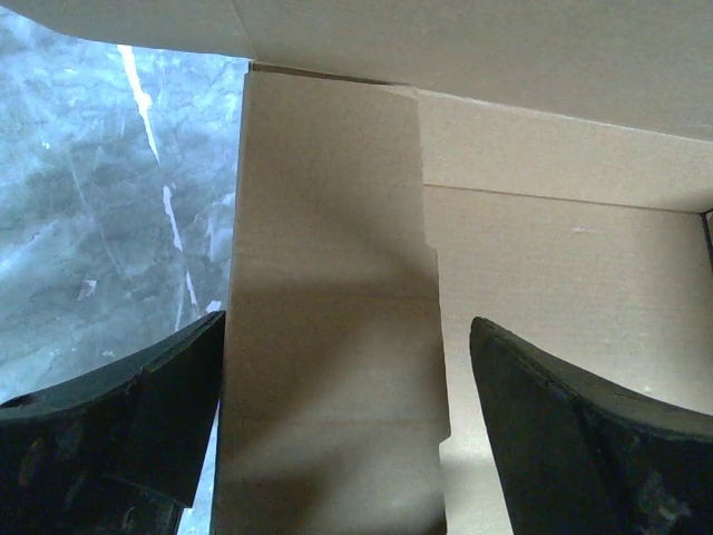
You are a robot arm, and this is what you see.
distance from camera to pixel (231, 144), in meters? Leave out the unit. 0.229
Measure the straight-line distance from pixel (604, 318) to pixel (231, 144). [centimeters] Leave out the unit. 22.1
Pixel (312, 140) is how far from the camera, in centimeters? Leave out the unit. 13.6
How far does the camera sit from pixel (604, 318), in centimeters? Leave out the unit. 23.4
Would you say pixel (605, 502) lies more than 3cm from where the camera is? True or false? True.
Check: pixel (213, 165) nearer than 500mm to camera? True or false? True.
